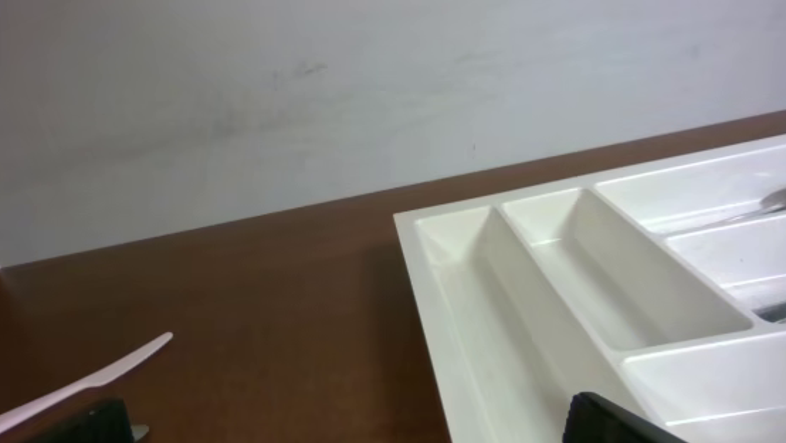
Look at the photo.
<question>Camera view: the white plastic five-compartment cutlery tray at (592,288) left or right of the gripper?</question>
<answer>Right</answer>
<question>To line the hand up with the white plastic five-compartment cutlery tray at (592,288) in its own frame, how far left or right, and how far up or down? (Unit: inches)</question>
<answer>8 in to the right and 4 in down</answer>
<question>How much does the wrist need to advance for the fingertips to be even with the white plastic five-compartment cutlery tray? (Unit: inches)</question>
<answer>10 in</answer>
